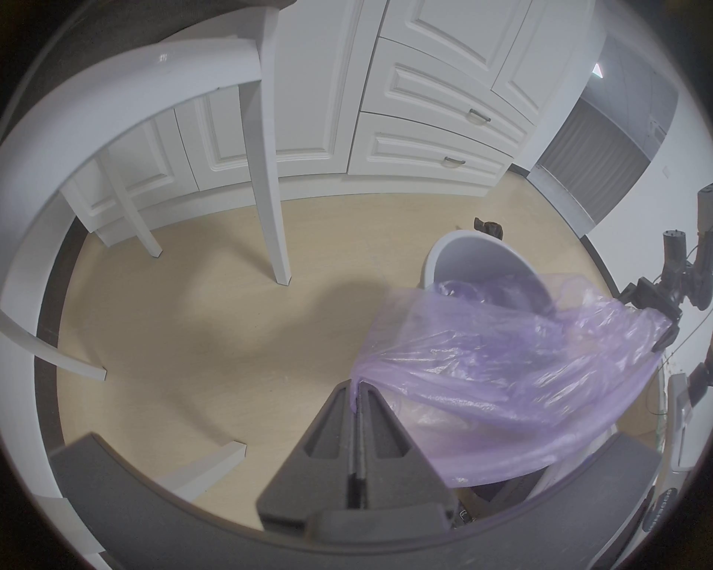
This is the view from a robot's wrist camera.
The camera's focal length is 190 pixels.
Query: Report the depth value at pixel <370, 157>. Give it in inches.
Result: Looks like 19.2 inches.
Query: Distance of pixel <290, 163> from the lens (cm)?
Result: Approximately 42.1 centimetres.
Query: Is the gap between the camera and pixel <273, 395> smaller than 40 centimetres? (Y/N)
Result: Y
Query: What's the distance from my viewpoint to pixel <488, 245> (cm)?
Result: It's 22.9 centimetres away.
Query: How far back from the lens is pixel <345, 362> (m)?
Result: 0.341 metres from the camera.
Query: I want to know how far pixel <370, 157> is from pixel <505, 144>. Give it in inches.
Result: The distance is about 23.9 inches.
